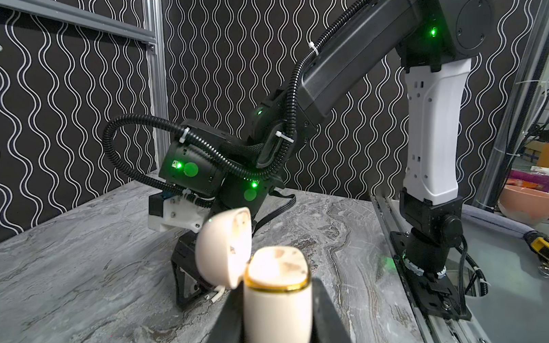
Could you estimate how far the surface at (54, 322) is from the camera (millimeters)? It's roughly 307 mm from the lens.
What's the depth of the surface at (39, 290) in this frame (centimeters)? Close to 34.7 cm.
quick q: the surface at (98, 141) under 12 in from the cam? no
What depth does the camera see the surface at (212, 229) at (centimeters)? Around 7.7 cm.
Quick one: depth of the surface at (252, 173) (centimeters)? I'd say 25.8 cm.
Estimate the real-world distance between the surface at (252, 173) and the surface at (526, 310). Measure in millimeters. The distance is about 481 mm.
